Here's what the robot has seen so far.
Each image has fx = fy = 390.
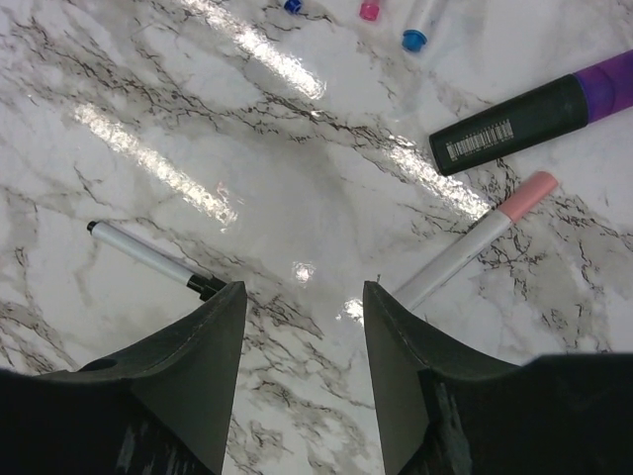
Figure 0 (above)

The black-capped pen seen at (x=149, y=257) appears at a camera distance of 0.24 m.
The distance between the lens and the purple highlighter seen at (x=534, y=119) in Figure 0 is 0.19 m.
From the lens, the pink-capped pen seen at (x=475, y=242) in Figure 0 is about 0.22 m away.
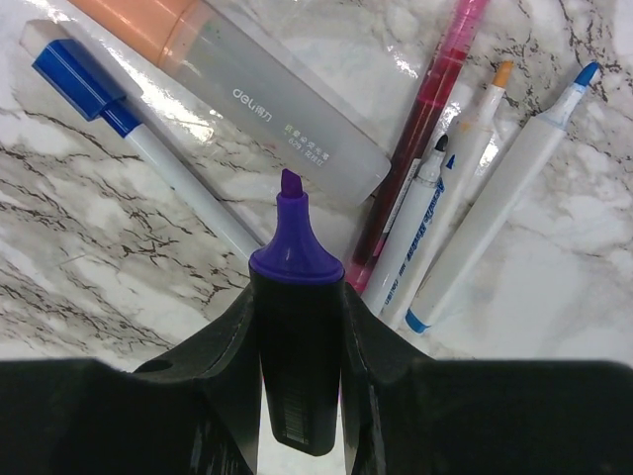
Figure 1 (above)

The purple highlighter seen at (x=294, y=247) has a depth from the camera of 0.10 m.
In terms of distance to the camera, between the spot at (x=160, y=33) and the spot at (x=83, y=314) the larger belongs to the spot at (x=83, y=314).
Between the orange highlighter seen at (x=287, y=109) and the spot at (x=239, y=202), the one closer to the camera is the orange highlighter seen at (x=287, y=109).
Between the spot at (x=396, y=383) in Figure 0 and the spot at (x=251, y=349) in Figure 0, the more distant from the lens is the spot at (x=251, y=349) in Figure 0.
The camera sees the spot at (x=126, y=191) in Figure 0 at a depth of 0.24 m.
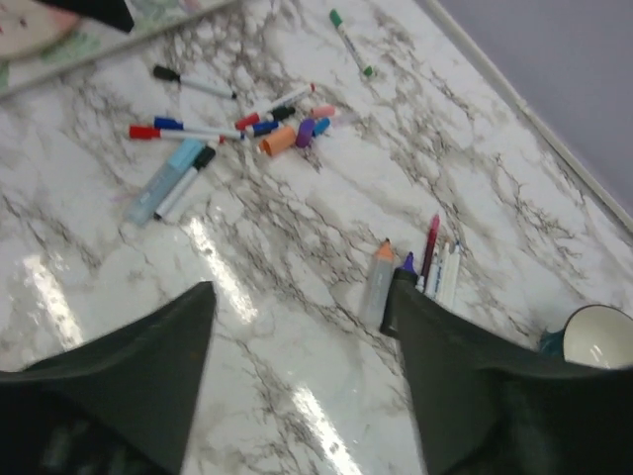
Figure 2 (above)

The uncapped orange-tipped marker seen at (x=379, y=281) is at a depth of 0.42 m.
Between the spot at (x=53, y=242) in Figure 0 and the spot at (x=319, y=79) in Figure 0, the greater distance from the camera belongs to the spot at (x=53, y=242) in Figure 0.
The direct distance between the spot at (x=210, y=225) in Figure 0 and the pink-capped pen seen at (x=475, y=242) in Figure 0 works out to 0.16 m.
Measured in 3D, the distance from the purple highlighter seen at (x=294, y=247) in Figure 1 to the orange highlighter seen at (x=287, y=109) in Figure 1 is 0.05 m.
